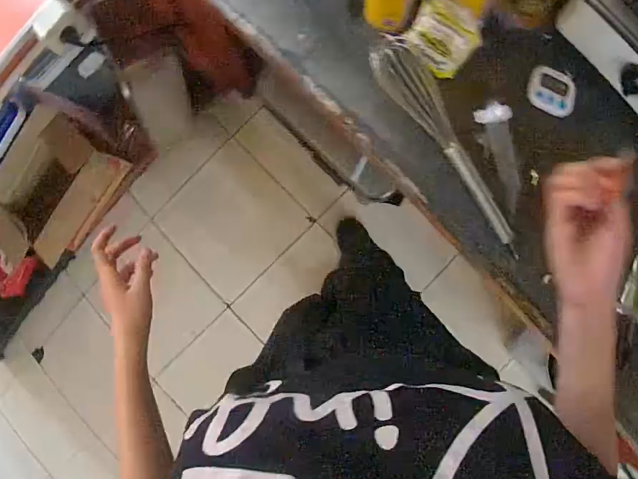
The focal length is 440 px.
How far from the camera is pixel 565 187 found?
31.3 centimetres

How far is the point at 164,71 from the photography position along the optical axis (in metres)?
1.19

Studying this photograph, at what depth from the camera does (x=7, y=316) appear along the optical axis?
4.457 ft

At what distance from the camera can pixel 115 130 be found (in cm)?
115.7

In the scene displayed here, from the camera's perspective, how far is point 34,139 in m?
1.08

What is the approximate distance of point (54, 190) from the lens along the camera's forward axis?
114.9cm

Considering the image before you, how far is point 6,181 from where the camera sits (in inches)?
42.65

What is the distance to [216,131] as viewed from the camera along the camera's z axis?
135.1 centimetres

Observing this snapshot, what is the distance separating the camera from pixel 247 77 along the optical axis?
127.0cm
